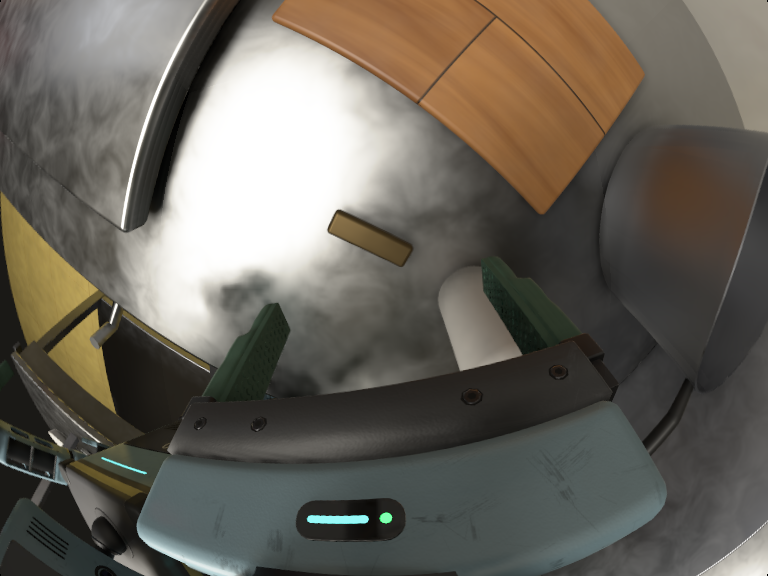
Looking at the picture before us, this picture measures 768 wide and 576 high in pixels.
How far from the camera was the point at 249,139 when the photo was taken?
0.726ft

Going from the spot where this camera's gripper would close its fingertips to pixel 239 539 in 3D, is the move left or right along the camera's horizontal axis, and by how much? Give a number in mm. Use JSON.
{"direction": "left", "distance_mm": 24}

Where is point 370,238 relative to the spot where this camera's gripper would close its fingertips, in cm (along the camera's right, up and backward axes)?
(-1.0, 4.9, -10.3)

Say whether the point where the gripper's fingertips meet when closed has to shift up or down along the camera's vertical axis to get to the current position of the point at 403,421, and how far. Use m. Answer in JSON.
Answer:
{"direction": "down", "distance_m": 0.023}

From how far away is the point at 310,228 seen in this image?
263 mm

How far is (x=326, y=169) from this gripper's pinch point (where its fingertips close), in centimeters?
14.8

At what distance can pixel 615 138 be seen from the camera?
21.3 centimetres

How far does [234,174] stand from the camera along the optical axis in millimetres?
235

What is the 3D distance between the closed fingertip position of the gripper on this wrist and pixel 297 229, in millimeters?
150

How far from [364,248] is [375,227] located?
22mm

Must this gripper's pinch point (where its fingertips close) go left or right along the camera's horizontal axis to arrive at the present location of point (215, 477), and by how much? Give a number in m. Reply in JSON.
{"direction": "left", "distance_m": 0.035}

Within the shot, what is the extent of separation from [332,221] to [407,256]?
2.97 inches

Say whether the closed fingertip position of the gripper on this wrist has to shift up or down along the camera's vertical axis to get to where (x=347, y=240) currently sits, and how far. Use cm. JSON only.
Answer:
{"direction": "up", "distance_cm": 4.8}

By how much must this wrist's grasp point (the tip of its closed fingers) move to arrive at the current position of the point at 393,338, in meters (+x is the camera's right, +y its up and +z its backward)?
(0.013, -0.053, -0.171)

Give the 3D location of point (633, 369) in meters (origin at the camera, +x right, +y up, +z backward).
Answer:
(0.463, -0.151, -0.379)

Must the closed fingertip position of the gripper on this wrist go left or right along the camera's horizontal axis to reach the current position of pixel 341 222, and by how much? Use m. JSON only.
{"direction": "left", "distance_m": 0.035}

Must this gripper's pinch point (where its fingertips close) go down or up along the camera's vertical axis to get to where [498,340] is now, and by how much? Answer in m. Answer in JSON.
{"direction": "down", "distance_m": 0.030}

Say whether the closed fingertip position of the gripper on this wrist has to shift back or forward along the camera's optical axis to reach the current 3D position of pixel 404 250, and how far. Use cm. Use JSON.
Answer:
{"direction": "forward", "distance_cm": 10.9}

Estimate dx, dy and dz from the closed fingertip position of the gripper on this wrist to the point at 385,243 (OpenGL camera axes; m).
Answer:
(0.004, 0.045, -0.106)
